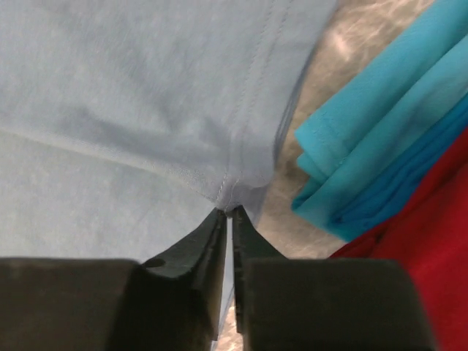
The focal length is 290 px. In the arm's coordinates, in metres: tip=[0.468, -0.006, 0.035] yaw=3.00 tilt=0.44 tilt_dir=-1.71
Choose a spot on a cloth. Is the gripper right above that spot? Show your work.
Cloth: at (408, 88)
Going straight down, the gripper lands at: (230, 198)
Gap right in the picture ≈ 0.079 m
Gap up in the picture ≈ 0.061 m
Picture right, in the arm's axes = (cos(yaw), sin(yaw)) = (cos(3.00), sin(3.00)) = (-0.990, 0.141)
Picture up, in the arm's axes = (-sin(yaw), cos(yaw)) = (-0.141, -0.990)
Move = gap right × picture right + gap up × picture up = 0.079 × (-0.990, 0.141) + 0.061 × (-0.141, -0.990) = (-0.087, -0.049) m
Goal = tip + move = (0.468, -0.006) + (-0.087, -0.049) = (0.381, -0.055) m
Distance to move = √((-0.087)² + (-0.049)²) = 0.100 m
Lined up (within 0.02 m)? 0.100 ≥ 0.02, so no
